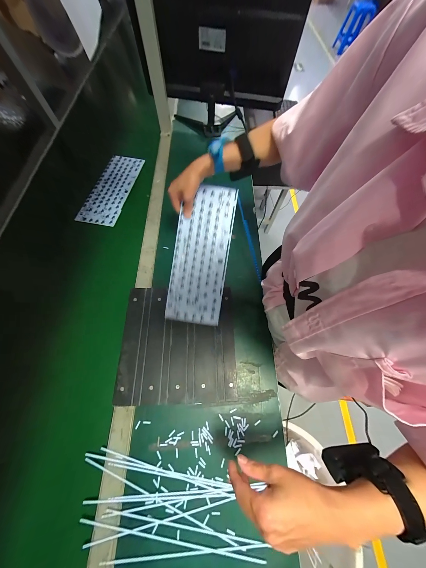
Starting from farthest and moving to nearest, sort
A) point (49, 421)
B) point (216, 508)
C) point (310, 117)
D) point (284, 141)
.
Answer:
1. point (49, 421)
2. point (216, 508)
3. point (284, 141)
4. point (310, 117)

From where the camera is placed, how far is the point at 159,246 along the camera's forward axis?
0.517 m

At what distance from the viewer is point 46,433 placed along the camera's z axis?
50.2 centimetres

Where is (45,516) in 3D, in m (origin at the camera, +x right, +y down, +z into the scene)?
(-0.364, 0.503, 0.394)

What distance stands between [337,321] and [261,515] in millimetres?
214

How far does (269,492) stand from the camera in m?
0.205

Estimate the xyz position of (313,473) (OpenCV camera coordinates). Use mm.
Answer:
(339, 641, 616)

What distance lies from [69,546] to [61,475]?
0.135 meters

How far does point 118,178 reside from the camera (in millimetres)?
633

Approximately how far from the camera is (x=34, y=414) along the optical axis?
1.699 feet

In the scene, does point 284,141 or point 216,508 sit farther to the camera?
point 216,508

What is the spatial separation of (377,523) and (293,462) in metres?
0.564

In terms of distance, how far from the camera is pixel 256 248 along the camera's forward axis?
511mm

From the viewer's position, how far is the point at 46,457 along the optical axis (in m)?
0.469

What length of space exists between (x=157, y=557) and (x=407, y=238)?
0.556m

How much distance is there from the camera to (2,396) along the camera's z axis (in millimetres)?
505

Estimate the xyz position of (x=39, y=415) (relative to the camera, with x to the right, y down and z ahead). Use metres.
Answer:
(-0.496, 0.378, 0.521)

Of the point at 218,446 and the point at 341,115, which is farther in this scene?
the point at 218,446

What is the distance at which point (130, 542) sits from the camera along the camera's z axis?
0.298m

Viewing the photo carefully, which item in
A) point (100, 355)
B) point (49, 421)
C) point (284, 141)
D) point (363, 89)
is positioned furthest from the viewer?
point (100, 355)

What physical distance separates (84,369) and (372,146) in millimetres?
844

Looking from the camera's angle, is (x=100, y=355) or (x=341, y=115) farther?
(x=100, y=355)

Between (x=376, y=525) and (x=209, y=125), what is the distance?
1.053 meters
